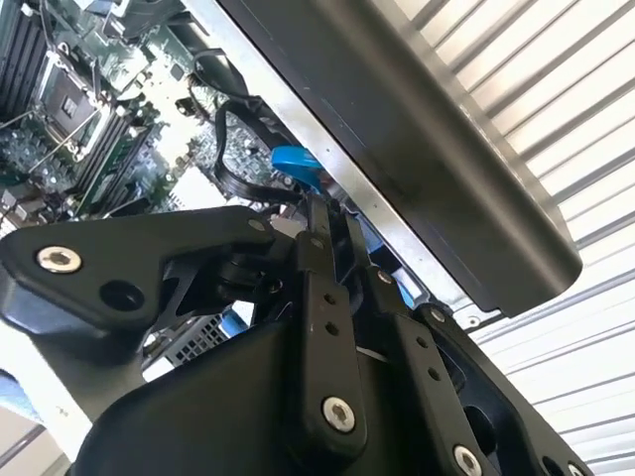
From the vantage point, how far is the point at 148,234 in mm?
87

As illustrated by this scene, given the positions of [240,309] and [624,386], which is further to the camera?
[624,386]

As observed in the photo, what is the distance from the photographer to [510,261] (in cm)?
14.4

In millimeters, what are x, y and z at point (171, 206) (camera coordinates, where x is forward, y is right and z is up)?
(394, -145, 29)

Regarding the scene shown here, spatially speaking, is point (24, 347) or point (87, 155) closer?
point (24, 347)

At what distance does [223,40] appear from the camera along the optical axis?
0.149 meters

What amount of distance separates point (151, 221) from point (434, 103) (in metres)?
0.102

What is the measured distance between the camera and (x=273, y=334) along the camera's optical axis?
0.278 ft

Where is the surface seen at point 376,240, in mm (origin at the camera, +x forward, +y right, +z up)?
(176, 27, -2)

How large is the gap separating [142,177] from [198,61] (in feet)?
0.442

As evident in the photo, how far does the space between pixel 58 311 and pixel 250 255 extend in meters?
0.051

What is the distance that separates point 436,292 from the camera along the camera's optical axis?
158 millimetres

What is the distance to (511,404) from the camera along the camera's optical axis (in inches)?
3.56

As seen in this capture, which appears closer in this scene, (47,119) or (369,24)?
(369,24)

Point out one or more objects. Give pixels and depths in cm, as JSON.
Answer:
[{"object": "blue connector", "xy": [298, 169], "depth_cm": 17.0}]

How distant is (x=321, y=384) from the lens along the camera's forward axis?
69 millimetres

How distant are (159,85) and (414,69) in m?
0.279

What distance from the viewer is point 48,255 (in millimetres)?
69
